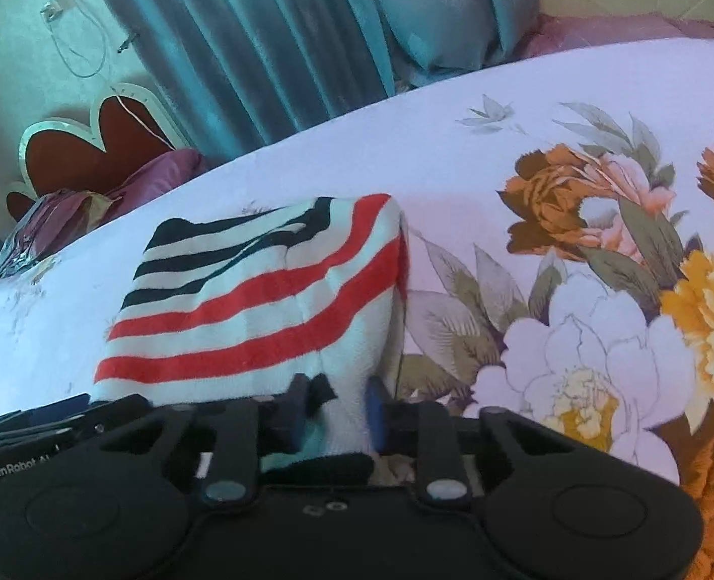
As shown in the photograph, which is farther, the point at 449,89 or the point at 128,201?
the point at 128,201

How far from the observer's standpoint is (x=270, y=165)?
0.37m

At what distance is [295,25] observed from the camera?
1.04 meters

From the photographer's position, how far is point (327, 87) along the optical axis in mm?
1224

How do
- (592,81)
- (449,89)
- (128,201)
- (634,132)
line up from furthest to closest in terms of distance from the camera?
(128,201) > (449,89) > (592,81) > (634,132)

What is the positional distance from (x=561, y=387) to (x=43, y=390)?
48.3 centimetres

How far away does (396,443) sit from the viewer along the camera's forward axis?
0.09m

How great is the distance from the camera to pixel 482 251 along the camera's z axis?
0.697 feet

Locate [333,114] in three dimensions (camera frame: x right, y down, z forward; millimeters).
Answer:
(-85, -665, 1305)

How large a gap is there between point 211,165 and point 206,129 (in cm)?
17.7

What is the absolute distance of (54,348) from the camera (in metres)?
0.34

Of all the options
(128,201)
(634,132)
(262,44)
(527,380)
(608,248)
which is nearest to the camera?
(527,380)

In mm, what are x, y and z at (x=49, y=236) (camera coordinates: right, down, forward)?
(-1202, -217, 1087)

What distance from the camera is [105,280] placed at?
1.256ft

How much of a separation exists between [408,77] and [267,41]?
518mm

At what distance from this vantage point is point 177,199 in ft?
1.40

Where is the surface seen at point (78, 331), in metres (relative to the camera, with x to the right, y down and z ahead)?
(-0.323, 0.048, 0.344)

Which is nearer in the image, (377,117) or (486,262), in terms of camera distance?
(486,262)

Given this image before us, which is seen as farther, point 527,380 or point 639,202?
point 639,202

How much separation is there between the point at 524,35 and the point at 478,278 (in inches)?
51.34

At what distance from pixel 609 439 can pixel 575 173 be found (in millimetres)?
177

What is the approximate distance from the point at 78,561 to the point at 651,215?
279 mm

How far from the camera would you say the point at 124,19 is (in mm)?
907
